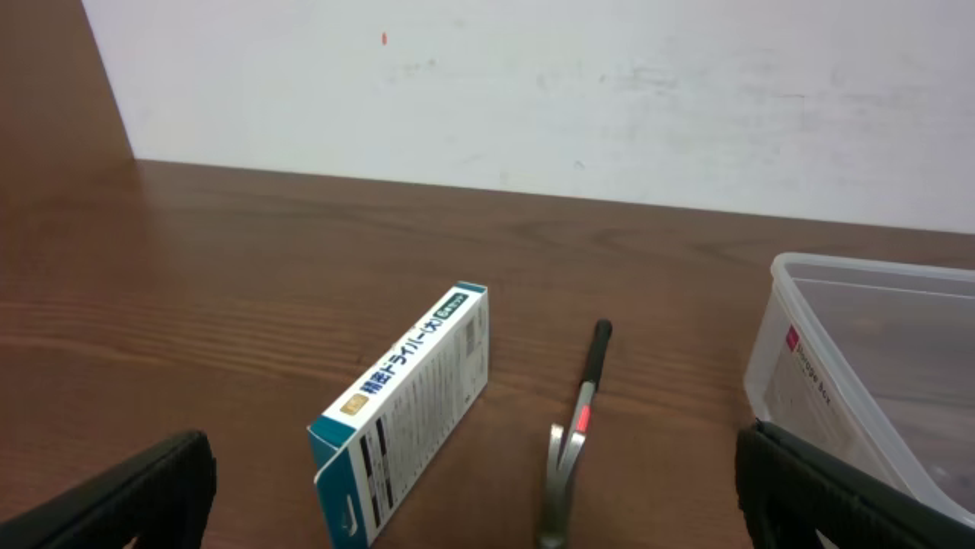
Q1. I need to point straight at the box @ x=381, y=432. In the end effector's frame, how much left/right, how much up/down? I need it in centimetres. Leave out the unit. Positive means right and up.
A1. -4.9, -9.2

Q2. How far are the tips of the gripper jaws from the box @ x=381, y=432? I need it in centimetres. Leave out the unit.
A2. 14.5

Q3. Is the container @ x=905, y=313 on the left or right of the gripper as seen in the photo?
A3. right

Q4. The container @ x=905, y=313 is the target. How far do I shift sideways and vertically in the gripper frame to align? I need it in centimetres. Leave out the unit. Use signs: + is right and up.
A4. 25.6, -8.1

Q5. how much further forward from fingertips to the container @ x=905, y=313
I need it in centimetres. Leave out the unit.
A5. 19.0

